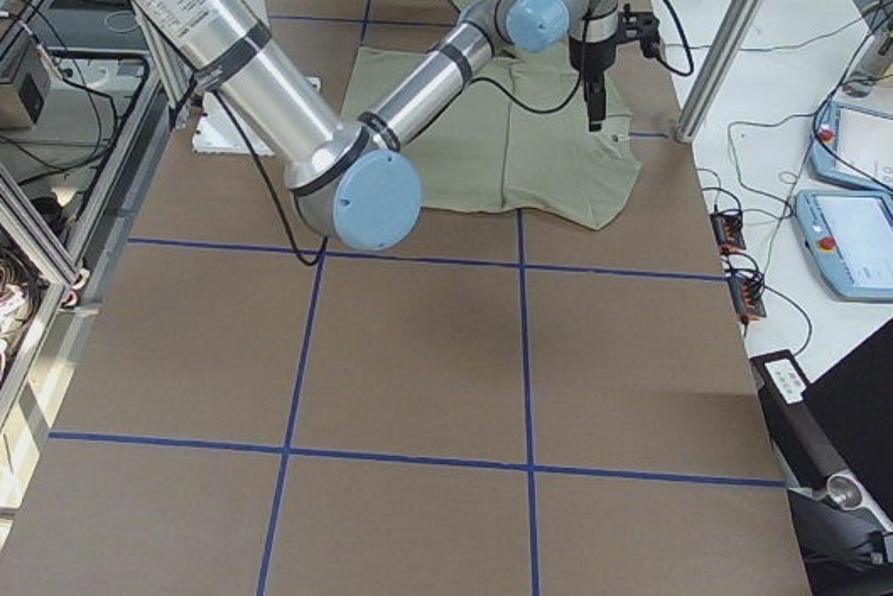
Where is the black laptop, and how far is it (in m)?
(863, 448), 0.922 m
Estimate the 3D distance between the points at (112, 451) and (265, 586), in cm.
34.2
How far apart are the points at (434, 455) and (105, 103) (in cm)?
213.9
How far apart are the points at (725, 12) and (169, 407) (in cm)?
126.5
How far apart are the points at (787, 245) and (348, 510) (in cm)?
112.4
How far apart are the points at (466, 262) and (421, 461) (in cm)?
41.2
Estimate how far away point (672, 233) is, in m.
1.282
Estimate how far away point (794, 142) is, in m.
1.591
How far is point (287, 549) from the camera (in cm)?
93.6
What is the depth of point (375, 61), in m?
1.604
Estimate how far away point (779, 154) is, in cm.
156.8
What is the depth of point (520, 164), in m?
1.393
